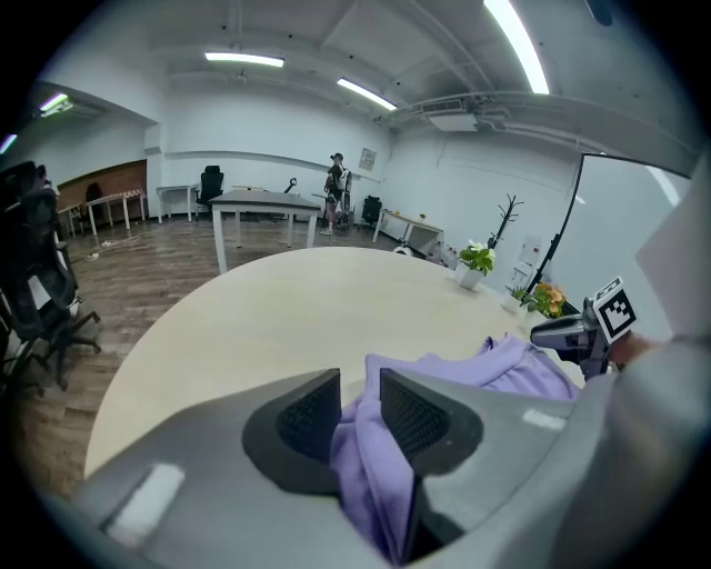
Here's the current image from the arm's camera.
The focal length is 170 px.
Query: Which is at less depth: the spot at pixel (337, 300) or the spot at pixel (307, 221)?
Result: the spot at pixel (337, 300)
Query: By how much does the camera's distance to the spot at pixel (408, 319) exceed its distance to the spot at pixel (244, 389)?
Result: roughly 0.15 m
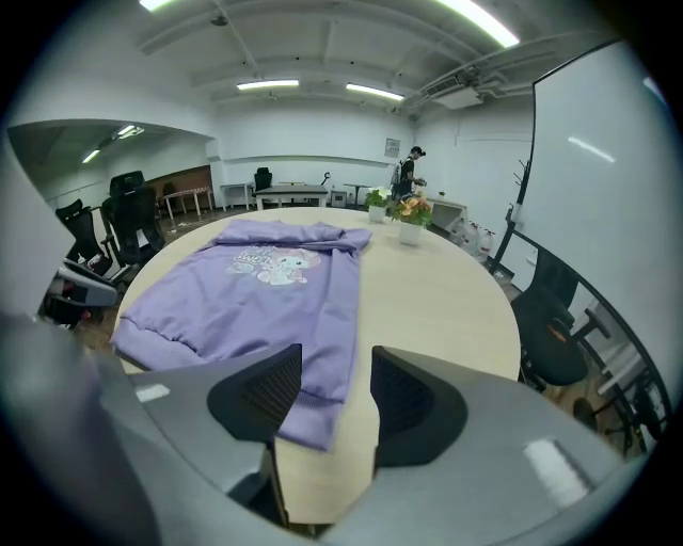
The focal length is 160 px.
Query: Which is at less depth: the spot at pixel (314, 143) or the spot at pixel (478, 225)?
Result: the spot at pixel (478, 225)
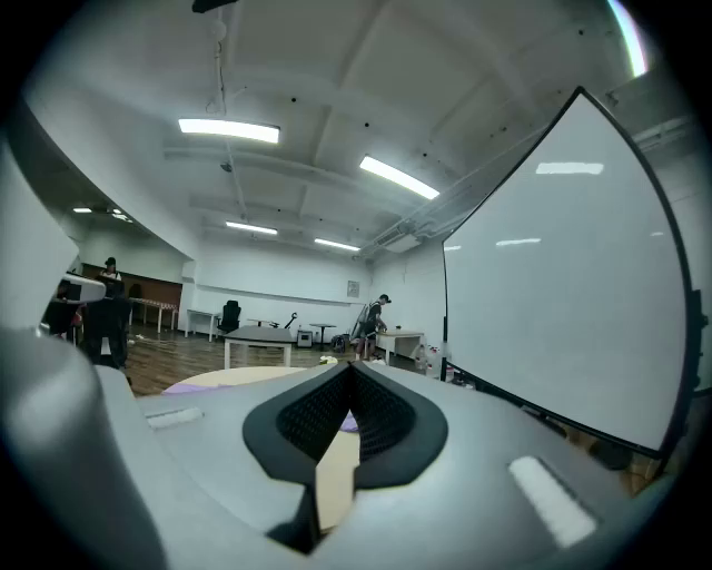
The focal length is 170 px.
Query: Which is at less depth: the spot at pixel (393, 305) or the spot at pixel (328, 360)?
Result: the spot at pixel (328, 360)
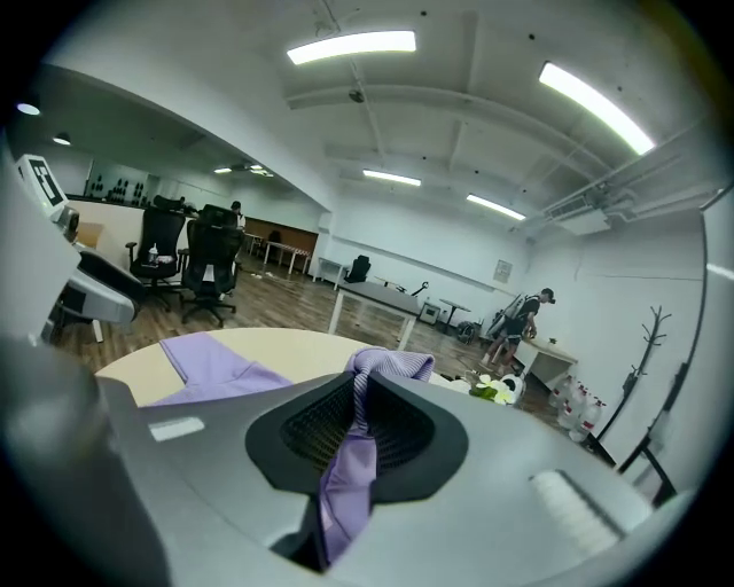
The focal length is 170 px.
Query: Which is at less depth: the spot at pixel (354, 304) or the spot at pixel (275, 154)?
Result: the spot at pixel (275, 154)
